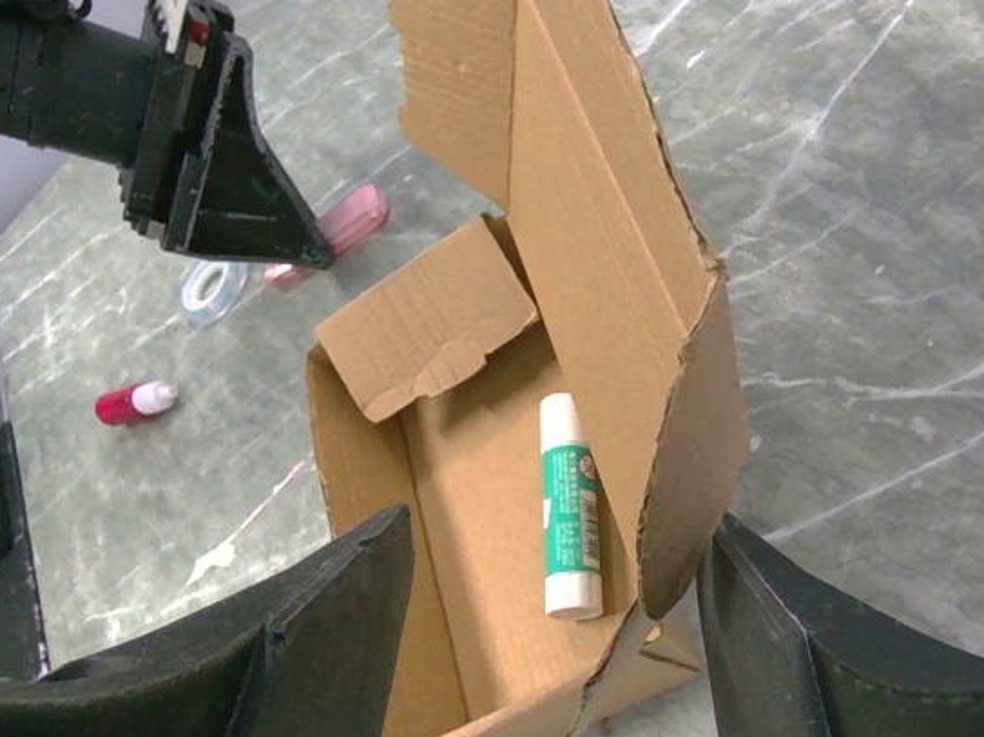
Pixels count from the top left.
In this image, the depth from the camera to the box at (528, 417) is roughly 32.5 centimeters.
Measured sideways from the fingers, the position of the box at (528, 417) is 1.8 centimeters left.
